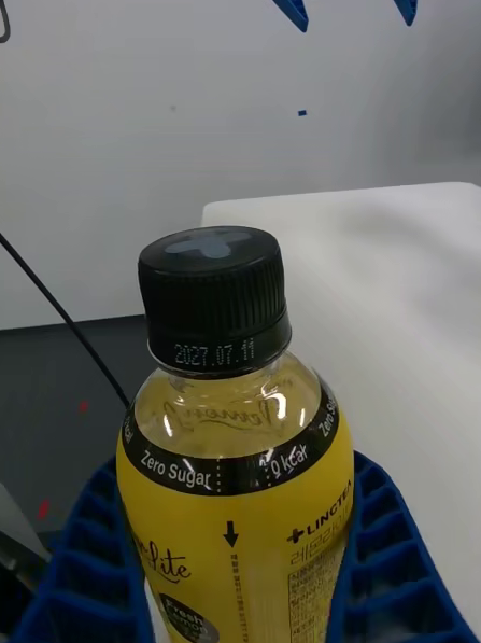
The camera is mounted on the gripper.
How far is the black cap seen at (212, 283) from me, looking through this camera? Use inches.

3.5

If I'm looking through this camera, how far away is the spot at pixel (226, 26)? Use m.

1.474

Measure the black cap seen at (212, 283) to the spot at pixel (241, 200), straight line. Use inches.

35.1

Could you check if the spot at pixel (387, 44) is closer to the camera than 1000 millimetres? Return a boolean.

False

